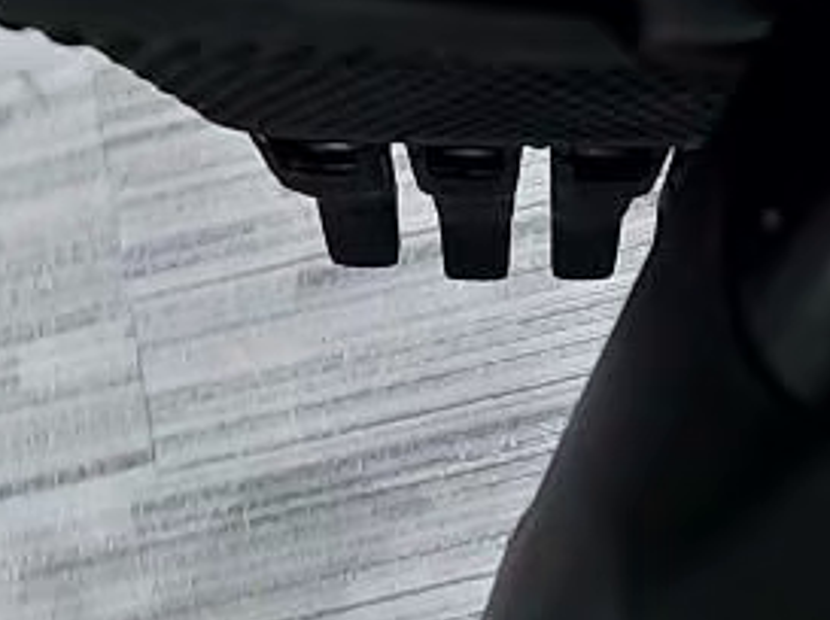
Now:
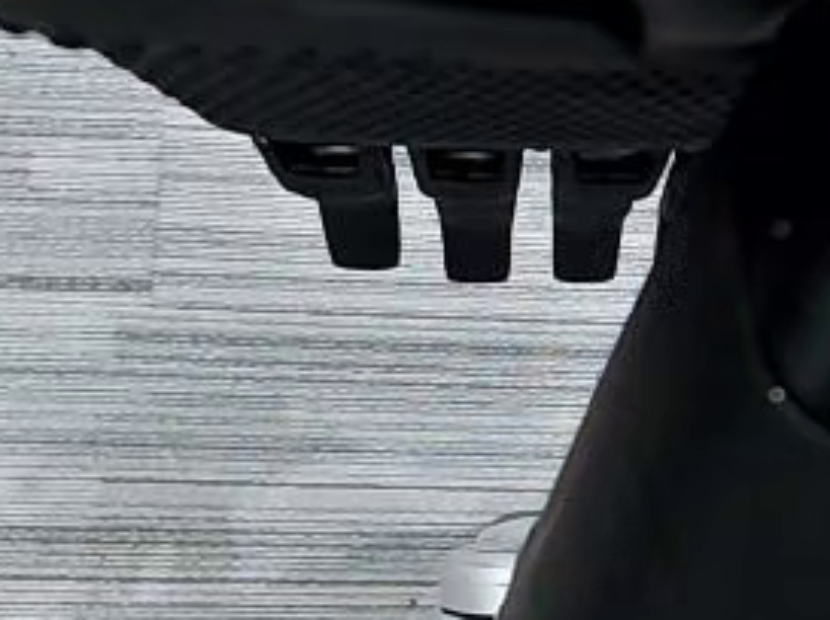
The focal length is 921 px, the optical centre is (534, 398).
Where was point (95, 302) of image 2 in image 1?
[107, 484]
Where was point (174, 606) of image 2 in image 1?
out of view
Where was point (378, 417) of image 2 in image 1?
[399, 525]
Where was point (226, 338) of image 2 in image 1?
[236, 487]
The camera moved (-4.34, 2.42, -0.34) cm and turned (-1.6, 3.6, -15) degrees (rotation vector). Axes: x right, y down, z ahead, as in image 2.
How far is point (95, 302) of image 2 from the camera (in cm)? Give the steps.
In image 1: (107, 484)
Lens distortion: small
Without the rotation = (107, 484) rotated by (1.6, -3.6, 15) degrees = (31, 336)
Shift in x = 31 - 95 = -64 px
Pixels from centre = 31 - 534 = -503 px
Depth = (focal length × move right - pixels from centre × move ahead) / shift = (921 × (-4.34) - (-503) × (-0.34)) / (-64) = (-3997.14 - 171.02) / (-64) = -4168.16 / (-64) = 65.1 cm
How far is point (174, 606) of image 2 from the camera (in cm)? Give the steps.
In image 1: out of view, so can't triangulate
Estimated depth ≈ 61.3 cm
